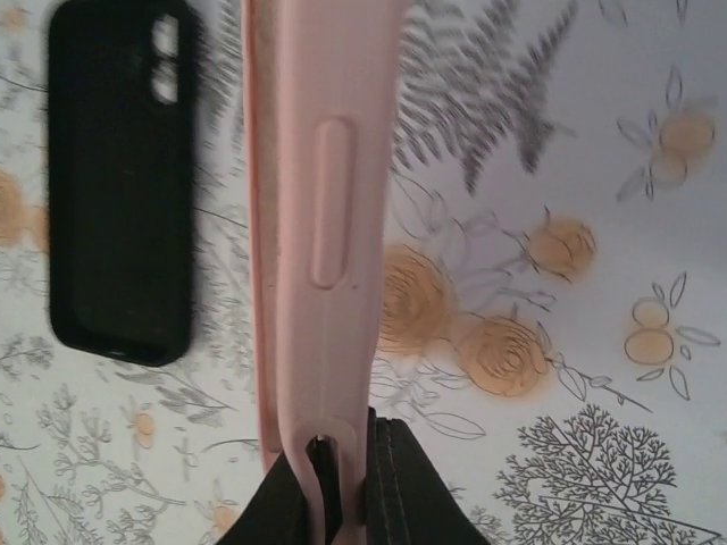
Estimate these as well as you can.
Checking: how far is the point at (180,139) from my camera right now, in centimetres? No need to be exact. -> 19 centimetres
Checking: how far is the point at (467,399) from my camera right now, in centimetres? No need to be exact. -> 17 centimetres
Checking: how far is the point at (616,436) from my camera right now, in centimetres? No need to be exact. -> 16 centimetres
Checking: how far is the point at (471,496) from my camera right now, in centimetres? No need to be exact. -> 17 centimetres
